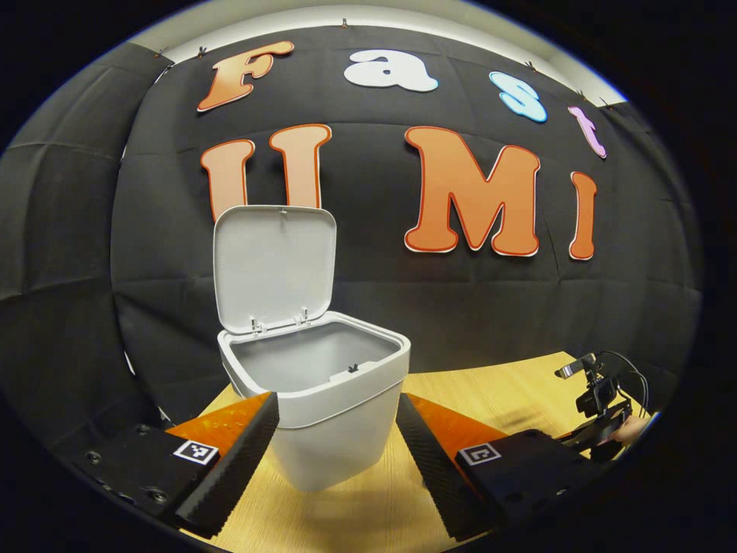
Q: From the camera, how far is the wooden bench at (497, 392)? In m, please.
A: 0.556 m.
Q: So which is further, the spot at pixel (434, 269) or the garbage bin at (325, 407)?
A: The spot at pixel (434, 269).
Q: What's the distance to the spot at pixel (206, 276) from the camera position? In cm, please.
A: 54.1 cm.
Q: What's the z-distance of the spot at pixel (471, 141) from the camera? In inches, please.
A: 19.2 in.
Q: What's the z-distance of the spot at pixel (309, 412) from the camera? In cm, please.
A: 20.6 cm.
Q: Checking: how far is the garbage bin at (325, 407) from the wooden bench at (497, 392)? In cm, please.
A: 57.6 cm.
